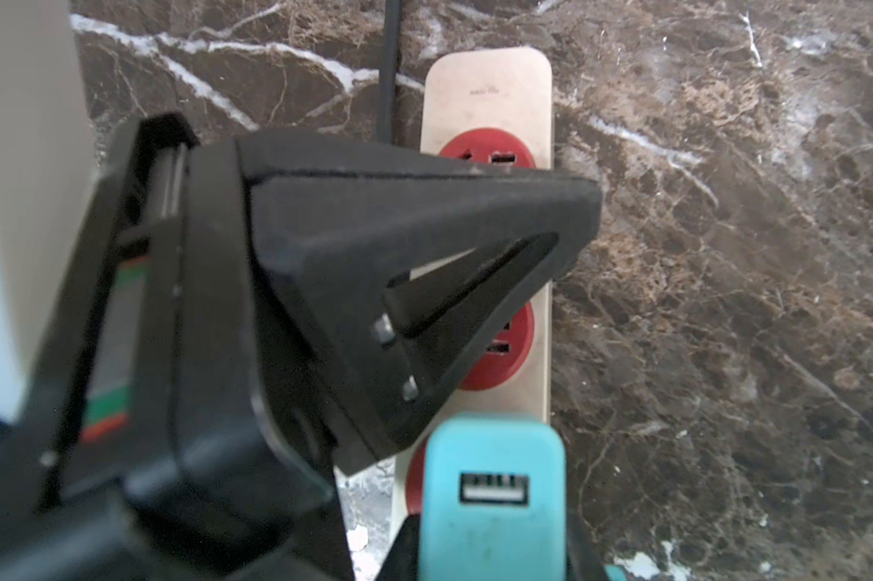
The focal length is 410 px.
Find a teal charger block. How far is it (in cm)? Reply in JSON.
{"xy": [493, 488], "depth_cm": 7.5}
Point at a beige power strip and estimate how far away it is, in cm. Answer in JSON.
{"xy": [485, 87], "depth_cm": 14.5}
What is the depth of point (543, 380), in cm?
12.9
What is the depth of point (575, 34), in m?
0.182
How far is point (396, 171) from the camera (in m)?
0.084
